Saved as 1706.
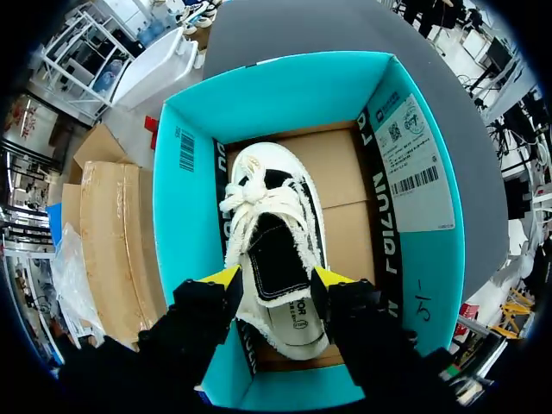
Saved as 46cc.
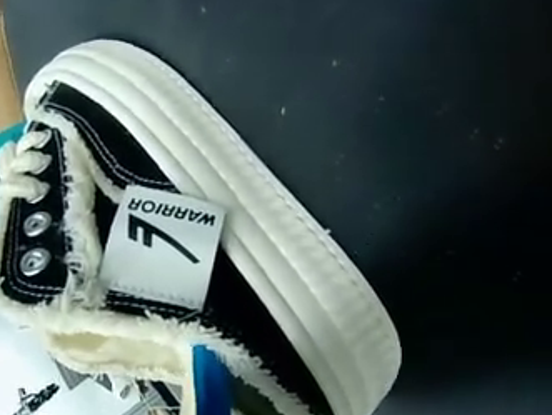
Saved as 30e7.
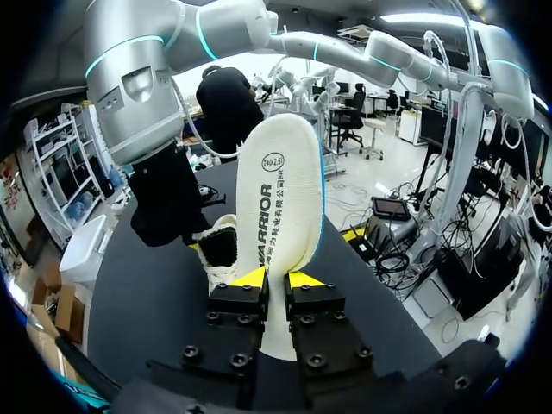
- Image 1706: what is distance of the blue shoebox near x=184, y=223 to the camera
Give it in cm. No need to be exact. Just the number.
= 14
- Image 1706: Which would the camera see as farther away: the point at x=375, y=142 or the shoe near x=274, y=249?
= point at x=375, y=142
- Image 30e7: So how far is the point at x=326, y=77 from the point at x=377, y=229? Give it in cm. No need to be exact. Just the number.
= 135
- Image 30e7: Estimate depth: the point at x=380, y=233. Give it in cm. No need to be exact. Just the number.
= 100
